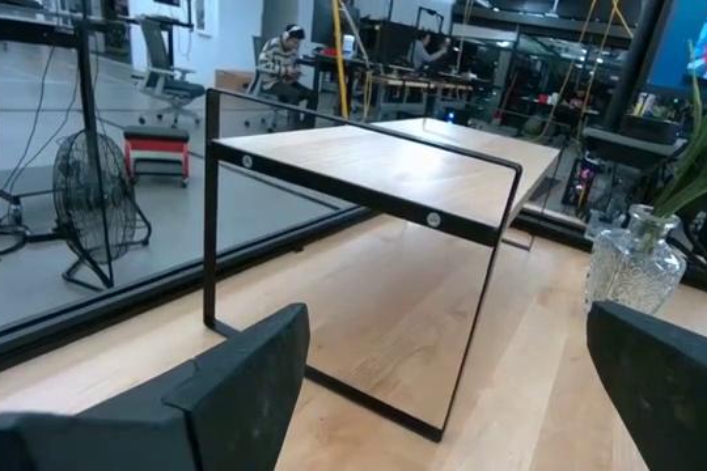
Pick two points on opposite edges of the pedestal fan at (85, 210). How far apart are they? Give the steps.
Actual size ≈ 32.0 cm
Endpoints: (57, 214), (136, 205)
Apparent size = √((136 - 57)² + (214 - 205)²) = 80 px
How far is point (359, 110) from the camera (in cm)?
367.6
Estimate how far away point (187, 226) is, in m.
2.109
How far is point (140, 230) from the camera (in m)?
1.969
